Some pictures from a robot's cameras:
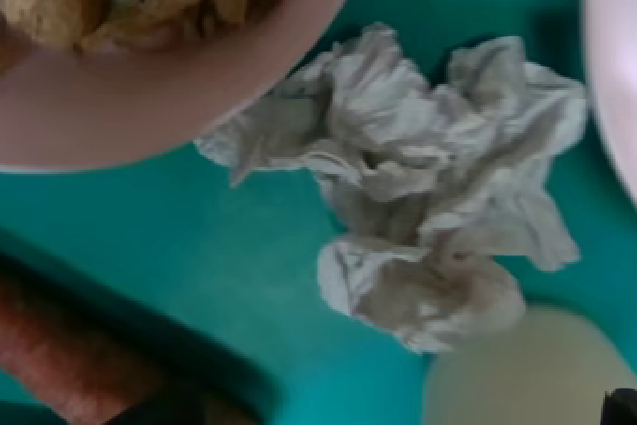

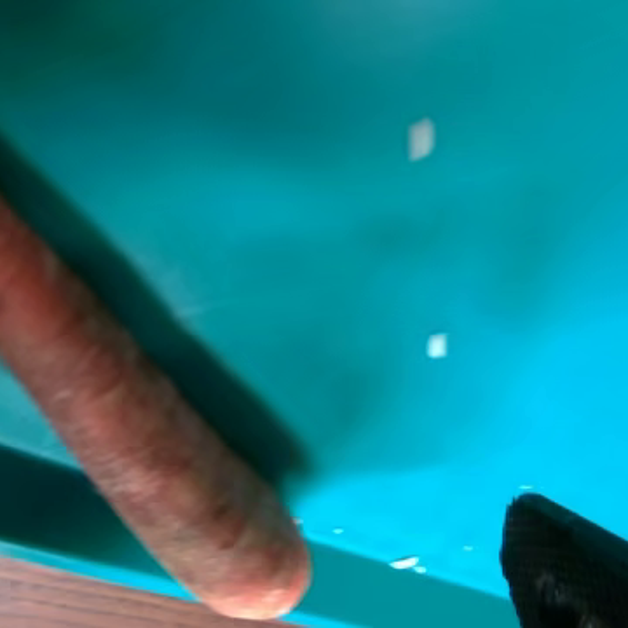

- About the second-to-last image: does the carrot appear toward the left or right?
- Left.
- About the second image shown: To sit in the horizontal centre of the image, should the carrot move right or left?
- Right.
